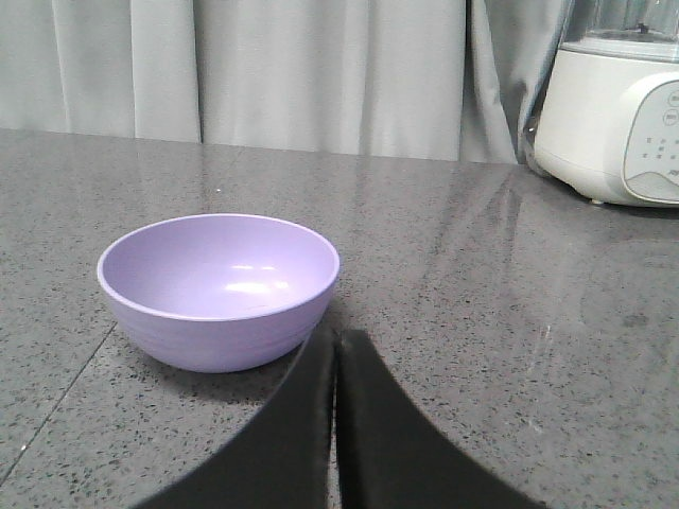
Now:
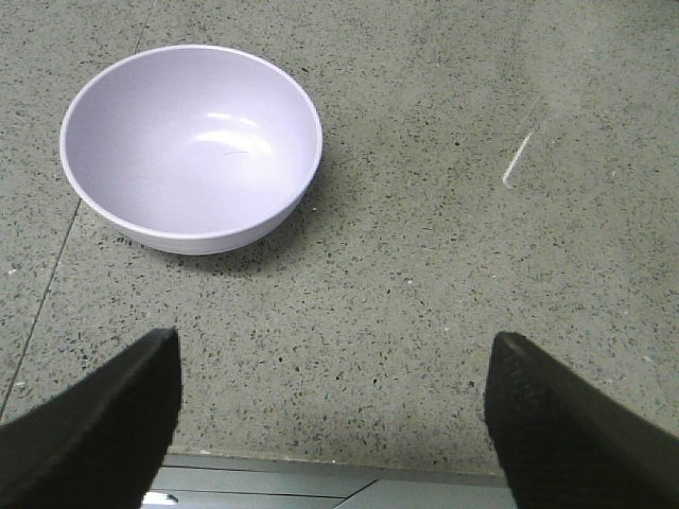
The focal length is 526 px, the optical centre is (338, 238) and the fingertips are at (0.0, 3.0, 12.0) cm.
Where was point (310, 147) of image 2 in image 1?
[327, 266]
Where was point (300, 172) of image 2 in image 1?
[319, 281]
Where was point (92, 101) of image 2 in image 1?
[132, 246]
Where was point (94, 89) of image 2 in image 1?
[136, 237]
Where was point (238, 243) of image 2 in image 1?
[261, 347]
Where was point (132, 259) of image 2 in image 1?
[143, 391]
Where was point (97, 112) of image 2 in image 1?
[135, 255]
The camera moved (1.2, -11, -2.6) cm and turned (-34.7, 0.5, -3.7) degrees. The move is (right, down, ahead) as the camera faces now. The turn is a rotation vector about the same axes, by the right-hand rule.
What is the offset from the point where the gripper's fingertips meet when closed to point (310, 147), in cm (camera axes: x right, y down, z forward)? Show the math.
In image 1: (327, 266)
Lens distortion: small
Without the rotation = (327, 266) rotated by (34.7, -0.5, 3.7) degrees = (330, -87)
Shift in y = -87 - 147 = -234 px
Pixels from centre = -87 - 238 = -325 px
Depth = (focal length × move down - pixels from centre × move ahead) / shift = (526 × (-11) - (-325) × (-2.6)) / (-234) = (-5786 - 845) / (-234) = -6631 / (-234) = 28.3 cm
Right of the camera = (x - centre x) × depth / focal length = (310 - 338) × 28.3 / 526 = -1.5 cm
Down from the camera = (y - centre y) × depth / focal length = (147 - 238) × 28.3 / 526 = -4.9 cm
Offset = (right, down, depth) - fingertips = (-1.5, -4.9, 28.3) - (0.0, 3.0, 12.0) = (-1.5, -7.9, 16.3) cm
Would closing now pinch that exact spot? no
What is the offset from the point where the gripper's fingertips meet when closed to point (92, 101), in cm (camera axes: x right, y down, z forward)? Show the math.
In image 1: (132, 246)
Lens distortion: small
Without the rotation = (132, 246) rotated by (34.7, -0.5, 3.7) degrees = (94, -134)
Shift in y = -134 - 101 = -235 px
Pixels from centre = -134 - 238 = -372 px
Depth = (focal length × move down - pixels from centre × move ahead) / shift = (526 × (-11) - (-372) × (-2.6)) / (-235) = (-5786 - 967.2) / (-235) = -6753.2 / (-235) = 28.7 cm
Right of the camera ≈ -13.3 cm
Down from the camera ≈ -7.4 cm
Offset = (right, down, depth) - fingertips = (-13.3, -7.4, 28.7) - (0.0, 3.0, 12.0) = (-13.3, -10.4, 16.7) cm
Would closing now pinch that exact spot? no
